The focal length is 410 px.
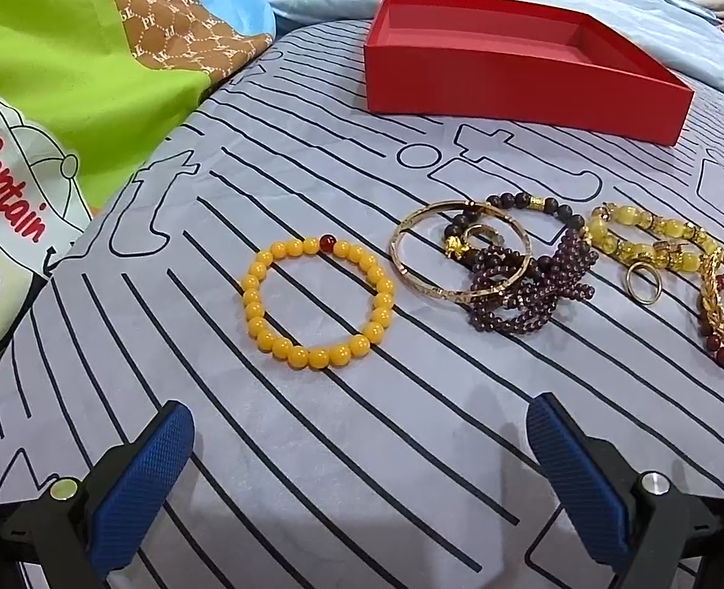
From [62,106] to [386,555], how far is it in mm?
309

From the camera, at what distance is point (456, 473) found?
119 mm

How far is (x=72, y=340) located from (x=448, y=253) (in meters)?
0.17

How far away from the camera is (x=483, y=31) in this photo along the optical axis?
0.39 m

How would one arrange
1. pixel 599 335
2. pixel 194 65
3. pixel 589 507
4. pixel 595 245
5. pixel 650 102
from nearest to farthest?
1. pixel 589 507
2. pixel 599 335
3. pixel 595 245
4. pixel 650 102
5. pixel 194 65

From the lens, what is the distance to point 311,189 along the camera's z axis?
20.9 centimetres

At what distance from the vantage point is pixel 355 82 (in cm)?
30.0

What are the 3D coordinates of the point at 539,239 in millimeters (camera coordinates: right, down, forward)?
(84, -26, 181)

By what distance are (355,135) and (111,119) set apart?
174 mm

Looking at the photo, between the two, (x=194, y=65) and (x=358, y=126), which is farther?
(x=194, y=65)

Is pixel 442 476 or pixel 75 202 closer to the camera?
pixel 442 476

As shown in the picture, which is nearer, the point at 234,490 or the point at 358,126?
the point at 234,490

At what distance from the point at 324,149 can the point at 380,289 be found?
0.11 meters

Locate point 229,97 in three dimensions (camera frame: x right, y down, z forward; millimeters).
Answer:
(-107, -159, 294)

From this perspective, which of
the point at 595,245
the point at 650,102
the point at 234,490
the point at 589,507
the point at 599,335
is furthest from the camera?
the point at 650,102

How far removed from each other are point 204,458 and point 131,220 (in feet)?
0.47

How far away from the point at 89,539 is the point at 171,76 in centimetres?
33.0

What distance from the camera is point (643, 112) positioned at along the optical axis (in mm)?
216

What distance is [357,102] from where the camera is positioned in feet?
0.91

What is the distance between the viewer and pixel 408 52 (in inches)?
8.80

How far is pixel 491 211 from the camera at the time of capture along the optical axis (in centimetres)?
18.4

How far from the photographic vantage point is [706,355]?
13.4 cm

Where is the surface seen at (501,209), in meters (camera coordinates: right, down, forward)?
(0.071, -0.043, 0.196)
